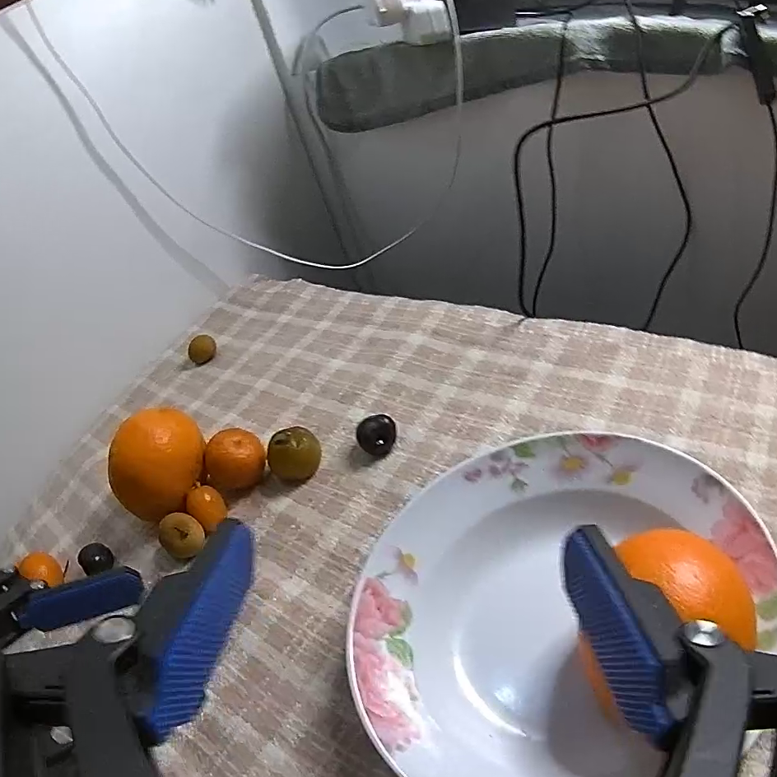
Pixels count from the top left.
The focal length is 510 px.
If you cut the picture in two and binned the half with the big orange located at x=155, y=454, which half, right or left, did you bin?
left
If you number the objects in this photo along a horizontal line so that the small fruit located at x=293, y=451 gets a larger number than the big orange located at x=155, y=454, do you start counting from the right or left?
left
